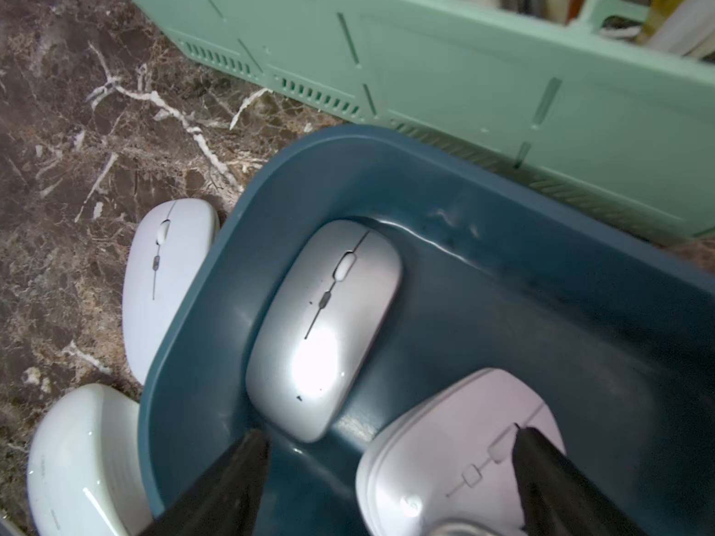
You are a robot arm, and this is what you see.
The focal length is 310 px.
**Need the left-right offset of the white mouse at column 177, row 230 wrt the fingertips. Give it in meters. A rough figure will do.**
0.13 meters to the left.

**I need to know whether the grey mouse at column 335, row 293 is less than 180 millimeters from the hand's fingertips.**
Yes.

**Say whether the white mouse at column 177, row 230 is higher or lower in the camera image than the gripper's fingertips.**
Higher.

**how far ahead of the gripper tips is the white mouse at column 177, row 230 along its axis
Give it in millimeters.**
Roughly 110 millimeters.

